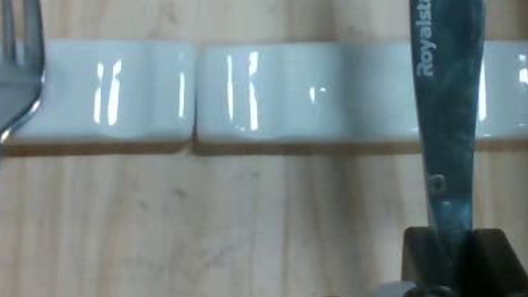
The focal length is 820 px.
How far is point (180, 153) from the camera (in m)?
0.27
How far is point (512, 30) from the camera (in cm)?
28.5
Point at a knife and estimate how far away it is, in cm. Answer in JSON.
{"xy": [444, 44], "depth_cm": 18.0}
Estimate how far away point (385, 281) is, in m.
0.26
